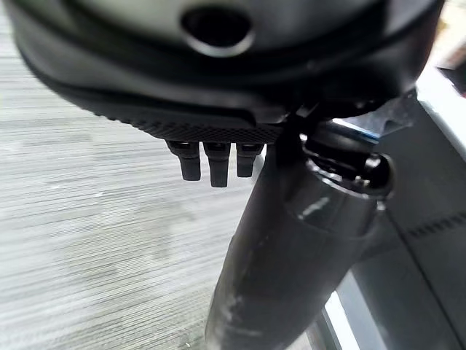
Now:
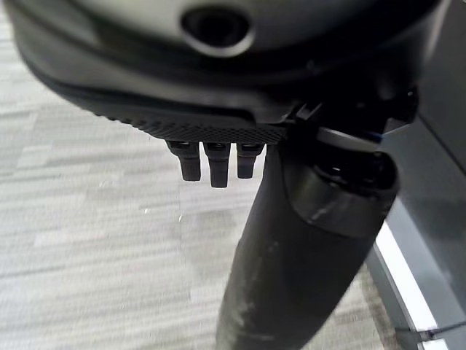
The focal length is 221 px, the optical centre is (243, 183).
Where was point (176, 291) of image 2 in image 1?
[92, 264]
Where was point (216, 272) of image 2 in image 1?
[135, 242]
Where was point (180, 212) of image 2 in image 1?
[91, 187]
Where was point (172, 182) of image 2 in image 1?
[77, 156]
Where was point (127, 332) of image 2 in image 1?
[37, 310]
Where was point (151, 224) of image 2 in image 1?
[54, 202]
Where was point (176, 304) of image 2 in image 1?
[93, 276]
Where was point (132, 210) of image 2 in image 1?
[29, 187]
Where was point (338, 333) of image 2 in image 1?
hidden
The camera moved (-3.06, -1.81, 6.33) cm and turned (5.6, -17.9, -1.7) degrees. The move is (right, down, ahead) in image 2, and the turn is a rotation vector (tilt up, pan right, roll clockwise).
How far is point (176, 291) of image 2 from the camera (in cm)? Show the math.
In image 1: (92, 264)
Lens distortion: small
Corrected for the turn = (92, 264) rotated by (-5.6, 17.9, 1.7) degrees = (172, 273)
Shift in y = 273 - 291 = -18 px
Pixels from centre = 273 - 183 = 90 px
Depth = (focal length · move down - pixels from centre · move ahead) / shift = (221 · (-1.81) - 90 · 6.33) / (-18) = (-400.01 - 569.7) / (-18) = -969.71 / (-18) = 53.9 cm
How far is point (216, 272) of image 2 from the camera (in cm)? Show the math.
In image 1: (135, 242)
Lens distortion: small
Corrected for the turn = (135, 242) rotated by (-5.6, 17.9, 1.7) degrees = (208, 257)
Shift in y = 257 - 272 = -15 px
Pixels from centre = 257 - 183 = 74 px
Depth = (focal length · move down - pixels from centre · move ahead) / shift = (221 · (-1.81) - 74 · 6.33) / (-15) = (-400.01 - 468.42) / (-15) = -868.43 / (-15) = 57.9 cm
